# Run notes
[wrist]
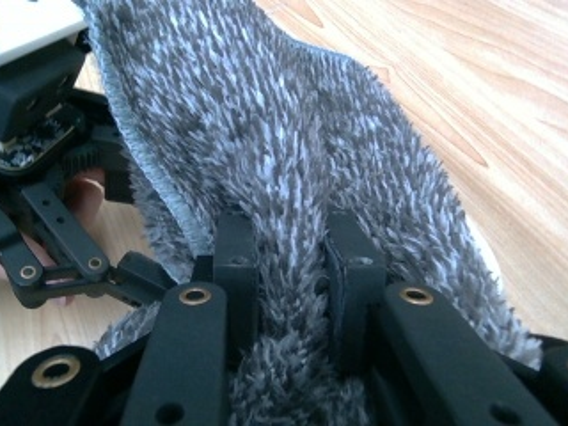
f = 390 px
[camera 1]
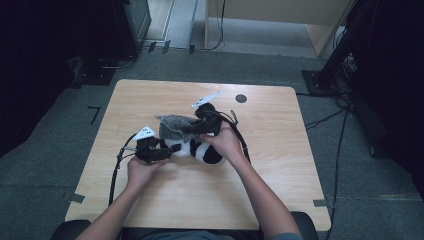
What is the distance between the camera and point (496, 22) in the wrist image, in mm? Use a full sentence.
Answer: Point (496, 22) in the wrist image has a depth from the camera of 296mm.
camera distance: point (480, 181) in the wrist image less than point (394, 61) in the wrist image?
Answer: Yes.
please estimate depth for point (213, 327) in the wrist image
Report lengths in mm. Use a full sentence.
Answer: The depth of point (213, 327) in the wrist image is 61mm.
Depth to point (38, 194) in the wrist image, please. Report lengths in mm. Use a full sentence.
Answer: Relative to the camera, point (38, 194) in the wrist image sits at a depth of 145mm.
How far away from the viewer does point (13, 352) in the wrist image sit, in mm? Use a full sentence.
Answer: Point (13, 352) in the wrist image is at a depth of 229mm.
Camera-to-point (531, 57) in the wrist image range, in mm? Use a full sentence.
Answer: The distance between the camera and point (531, 57) in the wrist image comes out to 275mm.
